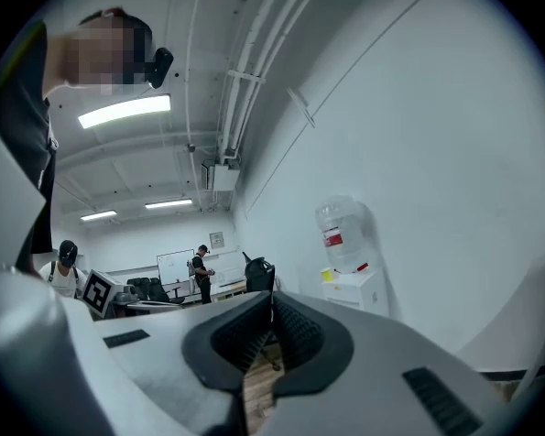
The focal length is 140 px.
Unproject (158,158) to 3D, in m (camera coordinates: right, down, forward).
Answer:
(-2.393, -1.269, 2.293)

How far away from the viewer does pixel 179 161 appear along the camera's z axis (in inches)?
103.23

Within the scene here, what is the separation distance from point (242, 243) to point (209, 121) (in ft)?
10.298

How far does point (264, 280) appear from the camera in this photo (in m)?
1.233

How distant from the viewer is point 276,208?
75.16 inches

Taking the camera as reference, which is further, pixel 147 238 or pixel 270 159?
pixel 147 238

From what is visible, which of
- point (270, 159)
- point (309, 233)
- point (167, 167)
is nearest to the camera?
point (309, 233)

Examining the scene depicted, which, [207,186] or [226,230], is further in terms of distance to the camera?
[226,230]

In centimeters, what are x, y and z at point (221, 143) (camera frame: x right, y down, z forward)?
(-84.4, -123.1, 205.1)

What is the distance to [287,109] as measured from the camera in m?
1.362

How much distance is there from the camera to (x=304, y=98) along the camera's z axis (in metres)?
1.100

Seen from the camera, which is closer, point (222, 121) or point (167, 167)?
point (222, 121)

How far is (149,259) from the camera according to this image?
3.400m

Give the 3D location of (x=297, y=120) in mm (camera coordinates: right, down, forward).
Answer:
(252, -1011, 1253)

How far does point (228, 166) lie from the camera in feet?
8.220

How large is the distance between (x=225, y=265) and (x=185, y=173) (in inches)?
119.40

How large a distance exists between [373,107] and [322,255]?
1194 mm

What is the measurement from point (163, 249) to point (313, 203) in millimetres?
4668

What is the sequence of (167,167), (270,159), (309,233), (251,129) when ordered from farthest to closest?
(167,167) > (251,129) > (270,159) > (309,233)

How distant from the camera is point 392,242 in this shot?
64.5 centimetres

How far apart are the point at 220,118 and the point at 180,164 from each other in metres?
1.602

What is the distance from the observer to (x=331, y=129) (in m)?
0.930

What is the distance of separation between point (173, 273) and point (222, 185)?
9.624 ft
